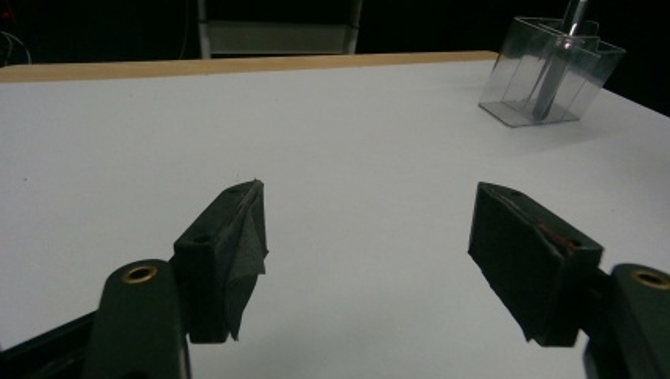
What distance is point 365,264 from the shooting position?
212 mm

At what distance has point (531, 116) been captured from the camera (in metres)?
0.388

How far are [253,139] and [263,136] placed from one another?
0.010 m

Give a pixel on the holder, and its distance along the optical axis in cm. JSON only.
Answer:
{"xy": [523, 71], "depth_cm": 36.6}

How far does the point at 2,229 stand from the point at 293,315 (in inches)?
6.81

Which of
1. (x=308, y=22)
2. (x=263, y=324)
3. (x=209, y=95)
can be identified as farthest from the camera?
(x=308, y=22)

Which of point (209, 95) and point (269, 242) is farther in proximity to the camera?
point (209, 95)

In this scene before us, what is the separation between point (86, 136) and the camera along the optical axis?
26.8 cm

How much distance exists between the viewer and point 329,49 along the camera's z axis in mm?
1828

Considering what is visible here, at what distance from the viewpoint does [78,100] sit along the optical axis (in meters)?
0.307

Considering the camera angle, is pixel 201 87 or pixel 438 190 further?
pixel 201 87

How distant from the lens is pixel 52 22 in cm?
133.9

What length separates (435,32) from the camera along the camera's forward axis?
66.44 inches

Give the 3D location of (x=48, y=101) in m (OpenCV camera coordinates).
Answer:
(-0.250, -0.077, 0.297)

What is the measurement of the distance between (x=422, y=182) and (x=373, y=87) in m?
0.185

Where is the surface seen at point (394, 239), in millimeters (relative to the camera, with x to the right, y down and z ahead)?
(40, 33, 232)

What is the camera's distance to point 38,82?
1.045ft

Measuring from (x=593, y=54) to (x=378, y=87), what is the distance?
8.98 inches
